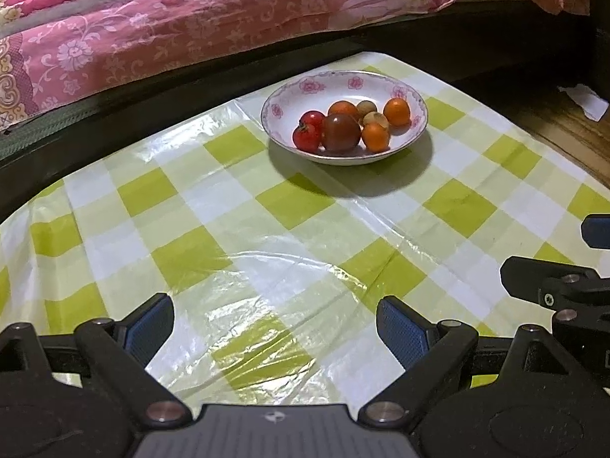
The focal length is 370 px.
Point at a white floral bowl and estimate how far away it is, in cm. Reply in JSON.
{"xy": [414, 106], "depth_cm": 38.2}
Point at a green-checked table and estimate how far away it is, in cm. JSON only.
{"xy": [191, 247], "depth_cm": 31.9}
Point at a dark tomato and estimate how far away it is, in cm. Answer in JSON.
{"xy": [342, 132], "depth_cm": 35.0}
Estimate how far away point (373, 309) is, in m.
0.257
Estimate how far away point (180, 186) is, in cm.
37.9
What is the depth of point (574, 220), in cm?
27.2
